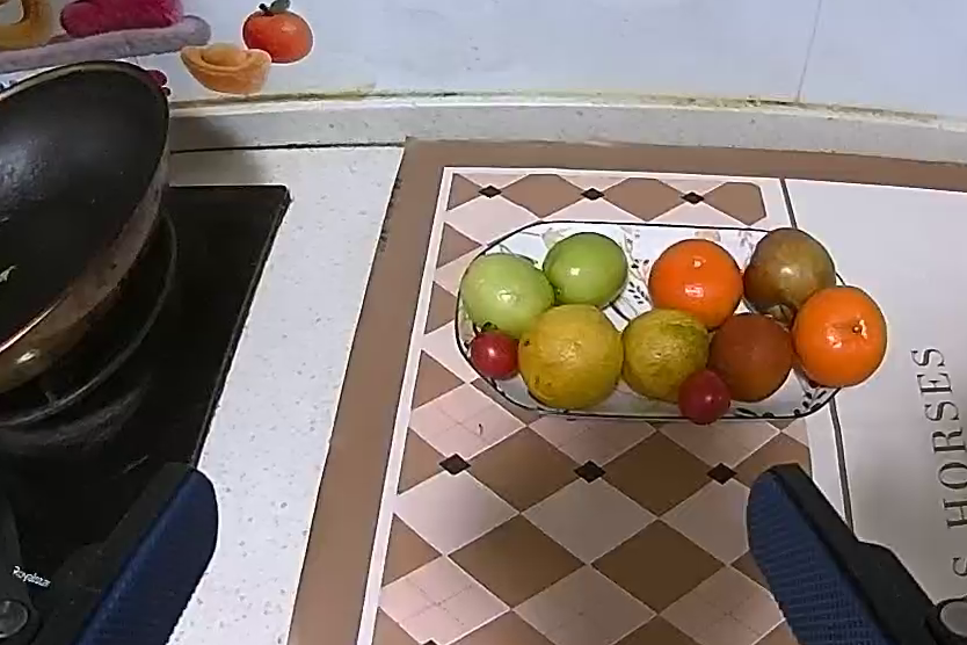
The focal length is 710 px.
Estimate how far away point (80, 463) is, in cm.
43.2
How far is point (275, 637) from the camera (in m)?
0.361
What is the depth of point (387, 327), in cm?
49.9
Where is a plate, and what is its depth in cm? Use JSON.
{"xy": [644, 241], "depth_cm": 50.6}
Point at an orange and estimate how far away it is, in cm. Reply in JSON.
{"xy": [695, 278], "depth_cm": 44.0}
